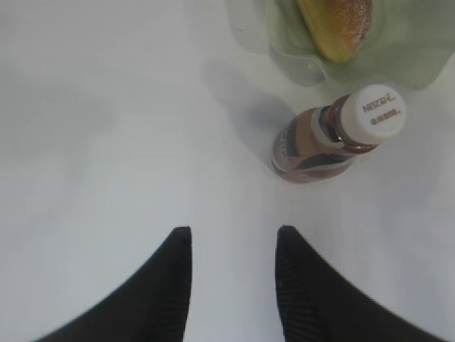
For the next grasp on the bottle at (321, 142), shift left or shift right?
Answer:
right
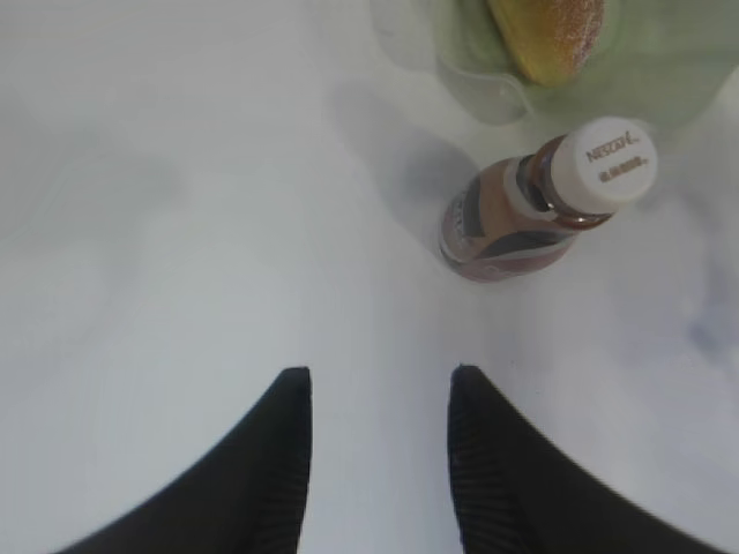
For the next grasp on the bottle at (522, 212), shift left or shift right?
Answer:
right
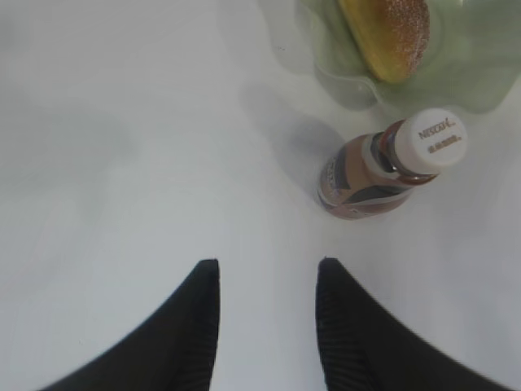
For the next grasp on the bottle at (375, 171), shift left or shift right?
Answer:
right
